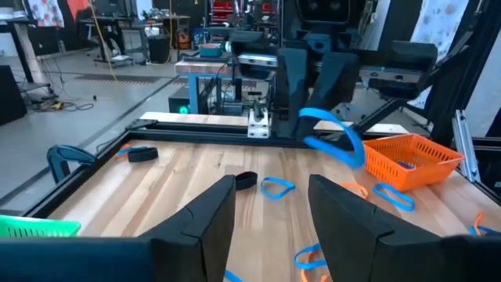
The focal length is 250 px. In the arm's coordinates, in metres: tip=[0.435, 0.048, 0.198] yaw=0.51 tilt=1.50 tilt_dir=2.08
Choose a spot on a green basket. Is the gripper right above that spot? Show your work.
Green basket: at (18, 227)
Going straight down, the gripper lands: below the picture
Offset right in the picture ≈ -0.281 m
Offset up in the picture ≈ 0.132 m
Picture right, in the arm's axes = (cos(yaw), sin(yaw)) = (cos(0.51), sin(0.51)) = (0.873, 0.488)
Picture up, in the arm's axes = (-sin(yaw), cos(yaw)) = (-0.488, 0.873)
Move = offset right × picture right + offset up × picture up = -0.281 × (0.873, 0.488) + 0.132 × (-0.488, 0.873) = (-0.310, -0.022) m
Goal = tip + move = (0.435, 0.048) + (-0.310, -0.022) = (0.125, 0.026) m
Length of the move = √((-0.310)² + (-0.022)²) = 0.311 m
Lined up (within 0.02 m)? 0.311 ≥ 0.02, so no
